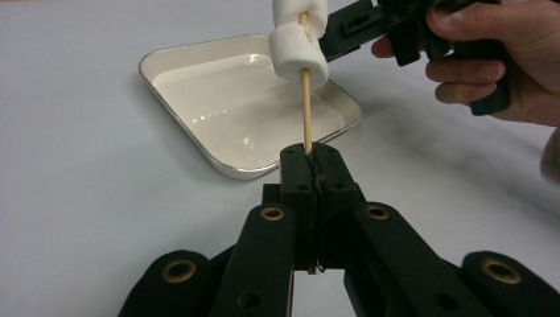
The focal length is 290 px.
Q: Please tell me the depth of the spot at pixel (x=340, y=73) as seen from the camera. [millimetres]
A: 330 millimetres.
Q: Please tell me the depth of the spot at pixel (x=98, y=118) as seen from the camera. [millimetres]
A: 207 millimetres.
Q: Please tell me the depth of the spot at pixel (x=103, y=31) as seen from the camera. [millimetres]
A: 281 millimetres.
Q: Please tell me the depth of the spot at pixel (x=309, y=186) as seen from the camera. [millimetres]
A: 80 millimetres.
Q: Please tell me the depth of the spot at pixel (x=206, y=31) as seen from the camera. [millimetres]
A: 325 millimetres.
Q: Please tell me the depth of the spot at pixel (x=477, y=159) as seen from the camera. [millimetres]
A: 281 millimetres.
